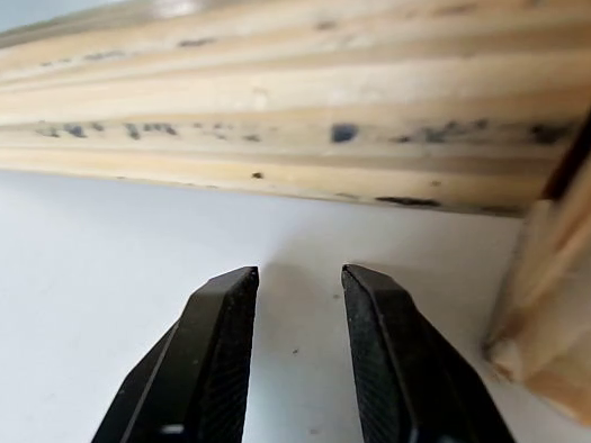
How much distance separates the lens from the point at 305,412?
7.9cm

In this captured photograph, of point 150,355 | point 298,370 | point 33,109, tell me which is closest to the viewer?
point 150,355

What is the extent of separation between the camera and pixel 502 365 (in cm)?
7.9

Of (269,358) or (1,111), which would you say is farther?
(1,111)

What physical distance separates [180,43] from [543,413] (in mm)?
120

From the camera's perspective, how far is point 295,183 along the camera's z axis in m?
0.109

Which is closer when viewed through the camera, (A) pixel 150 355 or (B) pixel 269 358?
(A) pixel 150 355

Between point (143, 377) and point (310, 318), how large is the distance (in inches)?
1.94

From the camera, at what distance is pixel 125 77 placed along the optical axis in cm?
9.7

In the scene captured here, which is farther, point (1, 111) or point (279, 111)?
point (1, 111)

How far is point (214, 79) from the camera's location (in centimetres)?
8.8

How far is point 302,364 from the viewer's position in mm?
87

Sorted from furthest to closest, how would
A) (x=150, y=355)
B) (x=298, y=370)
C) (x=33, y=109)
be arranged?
(x=33, y=109)
(x=298, y=370)
(x=150, y=355)

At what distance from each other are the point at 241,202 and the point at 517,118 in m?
0.089

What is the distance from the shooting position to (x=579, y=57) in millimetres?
66

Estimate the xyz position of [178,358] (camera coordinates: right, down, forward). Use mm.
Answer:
(-21, 25, 60)

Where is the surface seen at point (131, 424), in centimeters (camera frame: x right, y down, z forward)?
(-2.7, 3.3, 5.3)

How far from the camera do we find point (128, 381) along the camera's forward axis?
0.191 feet

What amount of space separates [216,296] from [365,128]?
0.053m

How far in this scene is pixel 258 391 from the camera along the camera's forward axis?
0.275 feet

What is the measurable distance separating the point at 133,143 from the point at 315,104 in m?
0.069

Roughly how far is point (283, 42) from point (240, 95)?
19 mm

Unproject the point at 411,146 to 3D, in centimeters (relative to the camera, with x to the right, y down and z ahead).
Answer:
(2.8, -1.8, 8.4)
